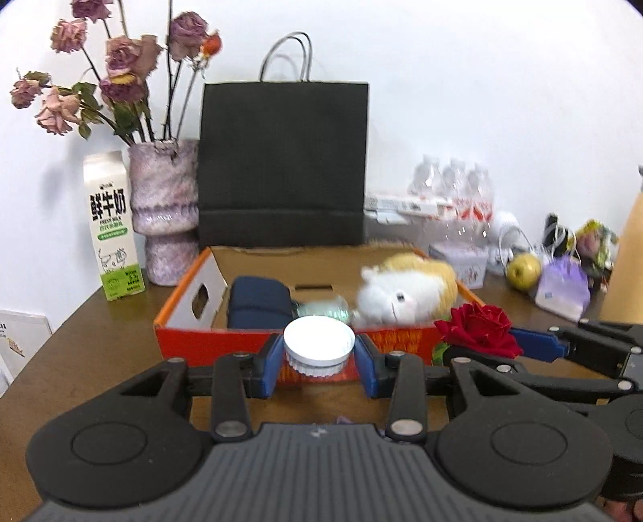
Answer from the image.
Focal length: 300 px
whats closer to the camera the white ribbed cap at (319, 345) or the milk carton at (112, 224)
The white ribbed cap

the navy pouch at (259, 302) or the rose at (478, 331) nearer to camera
The rose

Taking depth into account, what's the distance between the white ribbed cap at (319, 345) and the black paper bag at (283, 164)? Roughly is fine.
342 mm

